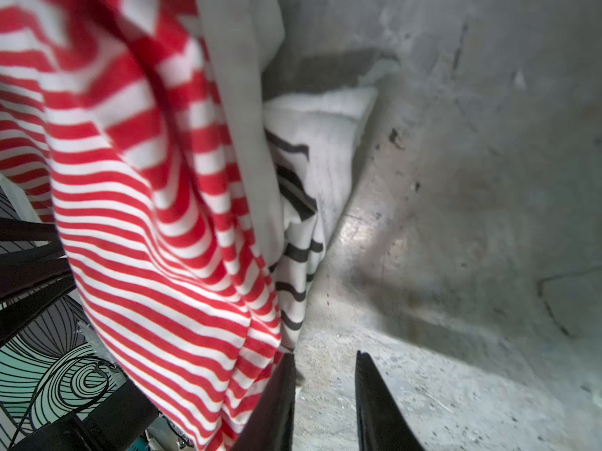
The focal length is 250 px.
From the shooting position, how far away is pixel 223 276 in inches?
3.44

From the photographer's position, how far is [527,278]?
6.5 cm

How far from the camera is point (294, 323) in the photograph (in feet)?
0.37

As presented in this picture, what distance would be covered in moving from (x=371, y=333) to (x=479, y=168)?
0.238ft

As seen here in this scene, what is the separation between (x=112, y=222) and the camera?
11.3cm

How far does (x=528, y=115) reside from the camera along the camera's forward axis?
0.05m

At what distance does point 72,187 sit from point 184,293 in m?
0.06

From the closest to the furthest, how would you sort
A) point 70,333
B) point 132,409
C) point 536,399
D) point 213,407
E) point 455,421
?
point 536,399, point 455,421, point 213,407, point 132,409, point 70,333

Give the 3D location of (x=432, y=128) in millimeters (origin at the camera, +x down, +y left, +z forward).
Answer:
(-24, -35, 64)

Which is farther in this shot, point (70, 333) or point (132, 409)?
point (70, 333)

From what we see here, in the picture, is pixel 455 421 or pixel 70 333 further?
pixel 70 333

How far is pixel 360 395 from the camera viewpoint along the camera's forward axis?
81 mm

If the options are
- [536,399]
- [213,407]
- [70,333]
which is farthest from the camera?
[70,333]

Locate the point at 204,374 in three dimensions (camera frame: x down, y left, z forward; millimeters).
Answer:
(65, 45, 123)

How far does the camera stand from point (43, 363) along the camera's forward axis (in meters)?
0.52

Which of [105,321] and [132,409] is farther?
[132,409]

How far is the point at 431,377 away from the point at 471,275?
47 millimetres

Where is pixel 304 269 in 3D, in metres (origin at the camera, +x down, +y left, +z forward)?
(0.015, -0.002, 0.096)

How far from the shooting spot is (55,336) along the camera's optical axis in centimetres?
53.1

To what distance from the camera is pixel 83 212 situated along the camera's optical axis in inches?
4.57

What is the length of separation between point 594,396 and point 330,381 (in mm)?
101

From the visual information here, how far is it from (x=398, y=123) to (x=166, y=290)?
0.370ft

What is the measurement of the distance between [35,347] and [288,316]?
2.162 ft
